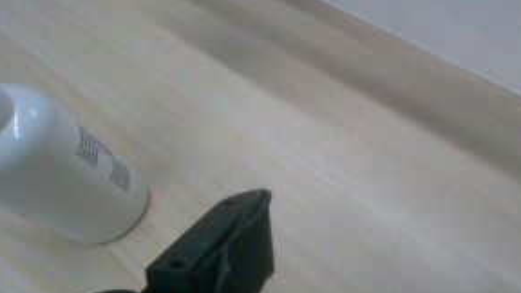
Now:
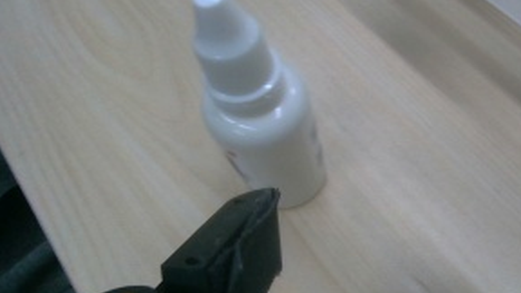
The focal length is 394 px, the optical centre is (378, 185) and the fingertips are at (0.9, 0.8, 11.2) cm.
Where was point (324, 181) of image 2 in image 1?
[147, 205]
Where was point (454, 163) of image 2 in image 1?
[285, 159]
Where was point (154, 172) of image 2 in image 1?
out of view
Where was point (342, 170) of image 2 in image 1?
[168, 190]
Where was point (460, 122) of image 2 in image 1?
[289, 116]
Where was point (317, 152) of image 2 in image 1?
[112, 175]
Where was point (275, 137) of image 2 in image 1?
[14, 161]
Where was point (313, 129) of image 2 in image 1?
[82, 148]
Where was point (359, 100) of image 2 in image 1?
[183, 116]
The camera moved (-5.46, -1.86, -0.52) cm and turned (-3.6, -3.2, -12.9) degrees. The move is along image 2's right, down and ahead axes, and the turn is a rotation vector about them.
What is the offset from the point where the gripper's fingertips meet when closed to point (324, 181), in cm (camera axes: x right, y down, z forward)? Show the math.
Same point in image 1: (147, 205)
Lens distortion: small
With the camera's turn undone = (147, 205) rotated by (3.6, 3.2, 12.9) degrees = (179, 132)
Parallax in x = 179 − 324 = -145 px
Pixels from centre = 179 − 378 = -199 px
Depth = (focal length × move right − pixels from centre × move ahead) ÷ parallax = (394 × (-5.46) − (-199) × (-0.52)) ÷ (-145) = (-2151.24 − 103.48) ÷ (-145) = -2254.72 ÷ (-145) = 15.5 cm
Right of the camera = (x − centre x) × depth ÷ focal length = (324 − 378) × 15.5 ÷ 394 = -2.1 cm
Down from the camera = (y − centre y) × depth ÷ focal length = (181 − 185) × 15.5 ÷ 394 = -0.2 cm
From the fingertips = (right, down, depth) − fingertips = (-2.1, -0.2, 15.5) − (0.9, 0.8, 11.2) = (-3.0, -1.0, 4.3) cm
Between the fingers? no
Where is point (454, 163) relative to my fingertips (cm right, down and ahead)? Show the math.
Same point in image 1: (285, 159)
Lens distortion: small
With the camera's turn undone = (285, 159) rotated by (3.6, 3.2, 12.9) degrees = (318, 117)
Parallax in x = 318 − 454 = -136 px
Pixels from centre = 318 − 378 = -60 px
Depth = (focal length × move right − pixels from centre × move ahead) ÷ parallax = (394 × (-5.46) − (-60) × (-0.52)) ÷ (-136) = (-2151.24 − 31.2) ÷ (-136) = -2182.44 ÷ (-136) = 16.0 cm
Right of the camera = (x − centre x) × depth ÷ focal length = (454 − 378) × 16.0 ÷ 394 = 3.1 cm
Down from the camera = (y − centre y) × depth ÷ focal length = (163 − 185) × 16.0 ÷ 394 = -0.9 cm
From the fingertips = (right, down, depth) − fingertips = (3.1, -0.9, 16.0) − (0.9, 0.8, 11.2) = (2.2, -1.7, 4.8) cm
Between the fingers? no
